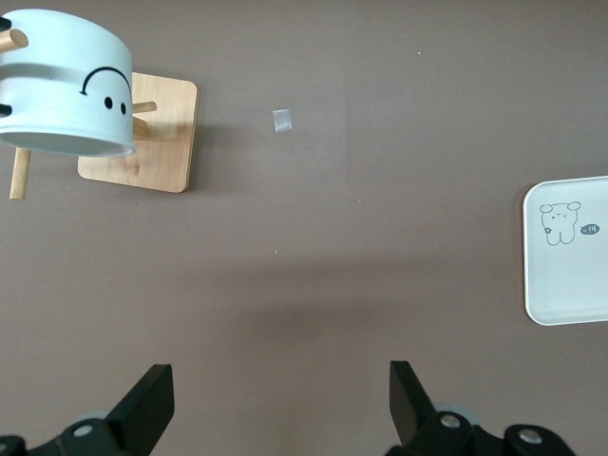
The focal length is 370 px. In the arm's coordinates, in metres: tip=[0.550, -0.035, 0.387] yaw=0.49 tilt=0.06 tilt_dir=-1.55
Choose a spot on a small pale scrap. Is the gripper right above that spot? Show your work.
Small pale scrap: at (281, 116)
Going straight down, the gripper lands at: (306, 237)
Offset right in the image ≈ -0.032 m
Offset up in the image ≈ 0.177 m
Image right, in the arm's axes = (cos(yaw), sin(yaw)) = (cos(0.49), sin(0.49)) = (0.882, 0.471)
Image up, in the arm's axes = (-sin(yaw), cos(yaw)) = (-0.471, 0.882)
Move = offset right × image right + offset up × image up = -0.032 × (0.882, 0.471) + 0.177 × (-0.471, 0.882) = (-0.112, 0.141) m
Target = tip + move = (0.550, -0.035) + (-0.112, 0.141) = (0.438, 0.106) m
Length of the move = √((-0.112)² + 0.141²) = 0.180 m
Lined up (within 0.02 m)? 0.180 ≥ 0.02, so no
